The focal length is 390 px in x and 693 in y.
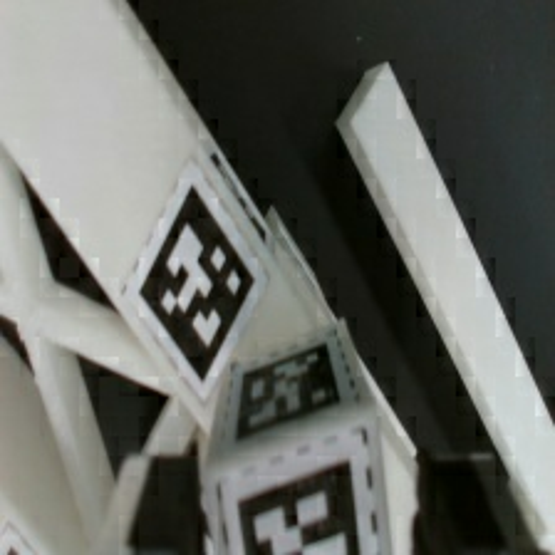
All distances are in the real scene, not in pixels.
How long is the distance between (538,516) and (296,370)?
0.567ft

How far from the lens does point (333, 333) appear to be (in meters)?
0.093

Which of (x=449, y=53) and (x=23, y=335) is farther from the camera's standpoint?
(x=449, y=53)

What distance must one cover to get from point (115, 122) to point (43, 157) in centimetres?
1.6

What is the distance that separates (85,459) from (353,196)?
0.136 m

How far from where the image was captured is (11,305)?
3.91 inches

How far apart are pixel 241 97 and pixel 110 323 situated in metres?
0.105

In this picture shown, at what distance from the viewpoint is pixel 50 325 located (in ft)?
0.328

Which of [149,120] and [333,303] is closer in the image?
[149,120]

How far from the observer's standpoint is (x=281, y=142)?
191 mm

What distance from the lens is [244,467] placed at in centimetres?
6.6

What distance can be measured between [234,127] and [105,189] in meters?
0.105

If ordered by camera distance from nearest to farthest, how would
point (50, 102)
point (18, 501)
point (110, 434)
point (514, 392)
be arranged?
point (50, 102) < point (18, 501) < point (514, 392) < point (110, 434)

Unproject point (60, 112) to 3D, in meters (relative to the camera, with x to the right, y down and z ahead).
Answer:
(-0.049, -0.020, 0.087)

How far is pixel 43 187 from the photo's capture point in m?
0.088

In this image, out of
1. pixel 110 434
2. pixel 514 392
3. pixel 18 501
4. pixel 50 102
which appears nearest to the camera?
pixel 50 102

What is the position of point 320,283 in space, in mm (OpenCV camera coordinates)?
(20, 3, 201)

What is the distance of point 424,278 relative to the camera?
0.174 metres

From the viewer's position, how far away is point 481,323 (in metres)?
0.176

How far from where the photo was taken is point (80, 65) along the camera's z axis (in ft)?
0.281

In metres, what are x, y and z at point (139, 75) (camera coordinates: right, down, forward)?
(-0.031, -0.025, 0.087)

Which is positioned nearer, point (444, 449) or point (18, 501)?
point (18, 501)

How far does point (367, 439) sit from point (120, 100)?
6.6cm
